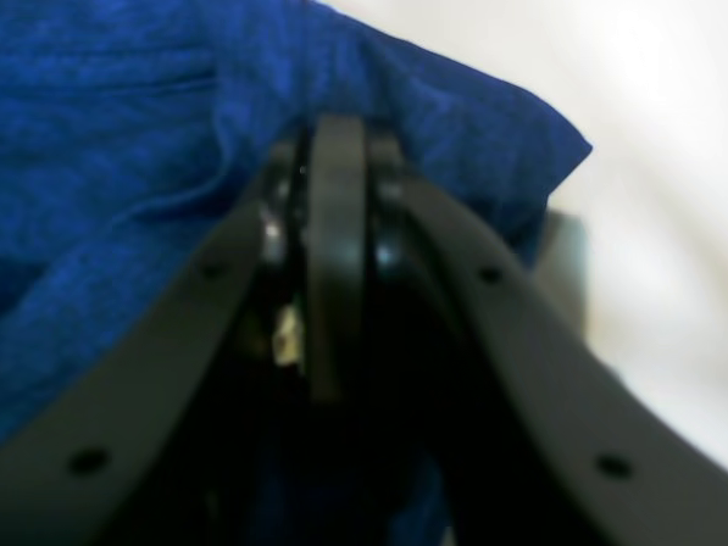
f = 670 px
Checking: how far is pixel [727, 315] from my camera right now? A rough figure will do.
Around 0.12 meters

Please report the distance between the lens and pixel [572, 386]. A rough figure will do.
Around 0.07 meters

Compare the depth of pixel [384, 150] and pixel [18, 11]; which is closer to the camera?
Pixel [384, 150]

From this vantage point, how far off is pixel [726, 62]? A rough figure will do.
Around 0.12 meters

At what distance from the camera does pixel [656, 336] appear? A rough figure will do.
Around 0.12 meters

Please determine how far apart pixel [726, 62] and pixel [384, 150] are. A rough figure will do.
Around 0.06 meters

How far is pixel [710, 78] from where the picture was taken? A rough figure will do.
Around 0.12 meters

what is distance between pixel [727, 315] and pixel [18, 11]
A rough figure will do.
Around 0.15 meters

